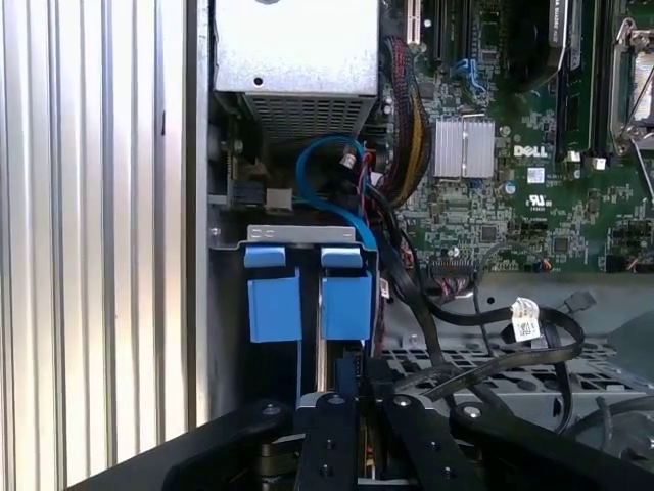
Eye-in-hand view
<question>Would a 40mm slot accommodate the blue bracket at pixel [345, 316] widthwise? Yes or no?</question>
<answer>Yes</answer>
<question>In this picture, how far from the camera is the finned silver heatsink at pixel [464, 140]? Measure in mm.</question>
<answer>295</answer>
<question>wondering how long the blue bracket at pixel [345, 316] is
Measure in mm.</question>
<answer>38</answer>
